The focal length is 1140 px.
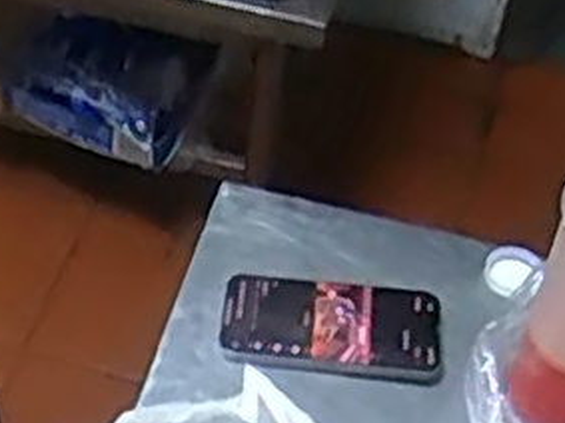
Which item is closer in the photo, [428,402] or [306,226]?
[428,402]

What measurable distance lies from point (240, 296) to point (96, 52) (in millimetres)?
1015

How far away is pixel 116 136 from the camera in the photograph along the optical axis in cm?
171.3

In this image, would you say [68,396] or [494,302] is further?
[68,396]

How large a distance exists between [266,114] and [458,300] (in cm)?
96.4

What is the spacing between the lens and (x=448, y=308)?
78.8 centimetres

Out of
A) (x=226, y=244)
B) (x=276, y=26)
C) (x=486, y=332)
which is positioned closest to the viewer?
(x=486, y=332)

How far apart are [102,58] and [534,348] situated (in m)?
1.14

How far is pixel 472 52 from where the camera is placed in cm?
243.5

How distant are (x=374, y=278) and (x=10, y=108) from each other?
1.07 metres

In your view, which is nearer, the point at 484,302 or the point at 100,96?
the point at 484,302

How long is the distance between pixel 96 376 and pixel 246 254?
92.9 cm

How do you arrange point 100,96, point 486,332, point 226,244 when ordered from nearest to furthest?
point 486,332 < point 226,244 < point 100,96

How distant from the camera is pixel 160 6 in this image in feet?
5.00

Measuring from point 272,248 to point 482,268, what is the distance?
0.489ft

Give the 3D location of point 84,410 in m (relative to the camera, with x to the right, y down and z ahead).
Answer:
(-0.276, 0.278, 1.575)

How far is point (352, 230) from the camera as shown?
842 millimetres

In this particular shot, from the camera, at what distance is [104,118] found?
1.71m

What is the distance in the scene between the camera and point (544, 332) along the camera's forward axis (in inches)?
27.07

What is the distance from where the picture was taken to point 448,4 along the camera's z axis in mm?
2429

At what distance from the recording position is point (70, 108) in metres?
1.72

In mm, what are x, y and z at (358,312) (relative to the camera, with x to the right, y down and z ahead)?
(51, 68, 772)

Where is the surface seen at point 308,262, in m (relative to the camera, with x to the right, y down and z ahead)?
(0.018, 0.037, 0.825)
